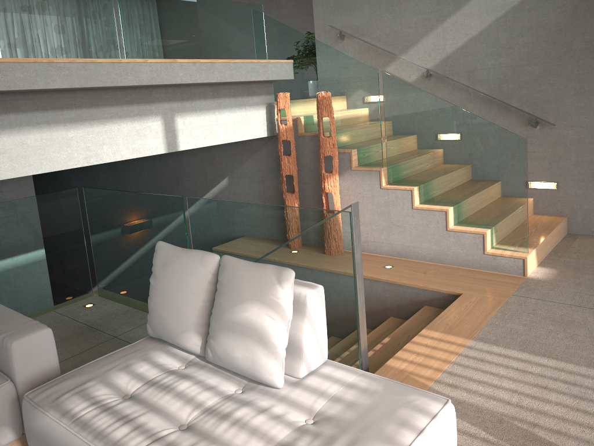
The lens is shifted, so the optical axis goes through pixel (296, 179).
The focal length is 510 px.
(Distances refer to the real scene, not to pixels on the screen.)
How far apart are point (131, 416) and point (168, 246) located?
0.89 m

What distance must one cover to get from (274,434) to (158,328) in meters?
1.00

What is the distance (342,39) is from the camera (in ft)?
21.3

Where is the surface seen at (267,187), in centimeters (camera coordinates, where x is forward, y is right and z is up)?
(583, -33, -8)

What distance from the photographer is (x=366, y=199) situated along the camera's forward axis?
5.01 metres

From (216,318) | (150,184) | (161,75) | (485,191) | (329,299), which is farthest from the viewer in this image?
(150,184)

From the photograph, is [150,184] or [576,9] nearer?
[576,9]

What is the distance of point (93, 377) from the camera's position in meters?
2.34

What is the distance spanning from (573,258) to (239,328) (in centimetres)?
353

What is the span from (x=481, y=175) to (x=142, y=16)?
10.1 feet

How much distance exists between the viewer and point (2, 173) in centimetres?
345

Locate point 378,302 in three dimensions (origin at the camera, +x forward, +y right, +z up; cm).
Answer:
(447, 71, -107)

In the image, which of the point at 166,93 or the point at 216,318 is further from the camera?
the point at 166,93

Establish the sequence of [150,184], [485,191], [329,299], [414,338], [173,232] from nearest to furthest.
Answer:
[329,299]
[414,338]
[173,232]
[485,191]
[150,184]

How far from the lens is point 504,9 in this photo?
524cm

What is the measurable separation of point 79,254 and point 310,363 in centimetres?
290

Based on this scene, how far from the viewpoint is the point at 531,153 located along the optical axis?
5321 millimetres

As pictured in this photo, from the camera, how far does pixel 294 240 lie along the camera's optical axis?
2.94 m

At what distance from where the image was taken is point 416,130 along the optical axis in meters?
4.65

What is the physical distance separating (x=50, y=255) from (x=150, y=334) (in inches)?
78.3

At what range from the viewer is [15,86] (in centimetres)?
321

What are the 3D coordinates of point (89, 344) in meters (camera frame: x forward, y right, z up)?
(3.60, -1.46, -1.15)

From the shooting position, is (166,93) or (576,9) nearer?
(166,93)
